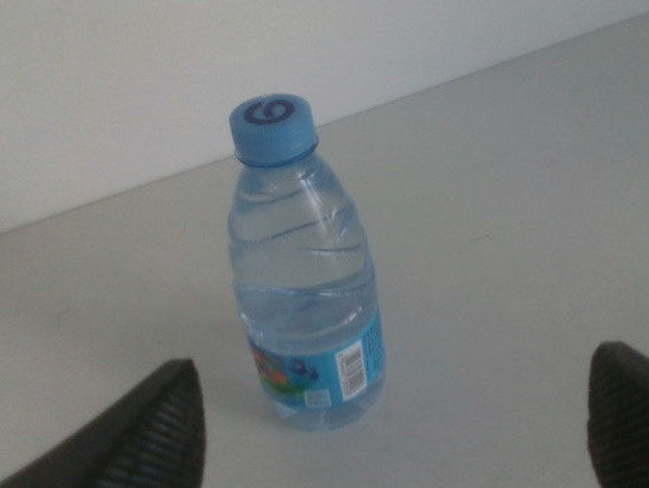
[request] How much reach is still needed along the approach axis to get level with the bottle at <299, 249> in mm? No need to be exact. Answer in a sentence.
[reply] Projected onto the approach axis, the distance from the fingertips to the bottle at <299, 249> comes to 134 millimetres.
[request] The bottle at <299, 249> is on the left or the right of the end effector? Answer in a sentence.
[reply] With the gripper as reference, the bottle at <299, 249> sits to the left.
